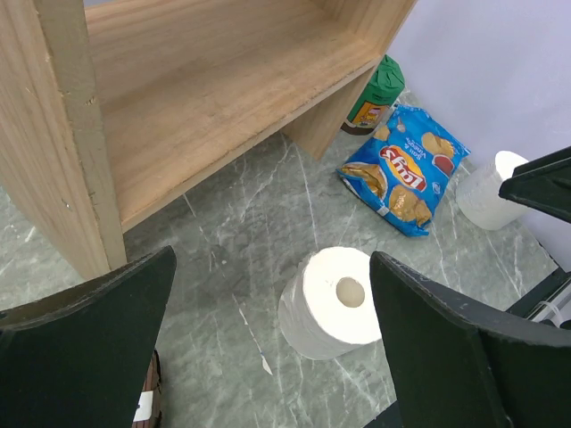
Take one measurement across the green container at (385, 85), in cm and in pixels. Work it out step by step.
Actual size ≈ 14.2 cm
Opposite edges: (355, 134), (398, 65)
Apparent size = √((398 - 355)² + (134 - 65)²) = 81 px
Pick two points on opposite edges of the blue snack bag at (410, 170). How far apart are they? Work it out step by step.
Actual size ≈ 16.6 cm
Opposite edges: (373, 137), (441, 198)
Apparent size = √((441 - 373)² + (198 - 137)²) = 91 px
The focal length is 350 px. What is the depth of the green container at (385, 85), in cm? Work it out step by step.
Depth = focal length · actual size / apparent size = 350 · 14.2 / 81 = 61.4 cm
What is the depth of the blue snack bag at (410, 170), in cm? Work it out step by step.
Depth = focal length · actual size / apparent size = 350 · 16.6 / 91 = 63.8 cm
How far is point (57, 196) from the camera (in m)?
0.23
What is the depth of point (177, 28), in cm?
34.0
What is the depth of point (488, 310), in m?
0.08
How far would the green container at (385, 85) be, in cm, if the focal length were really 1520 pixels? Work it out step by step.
Depth = focal length · actual size / apparent size = 1520 · 14.2 / 81 = 266.5 cm
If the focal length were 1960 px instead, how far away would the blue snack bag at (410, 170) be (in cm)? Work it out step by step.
Depth = focal length · actual size / apparent size = 1960 · 16.6 / 91 = 357.5 cm
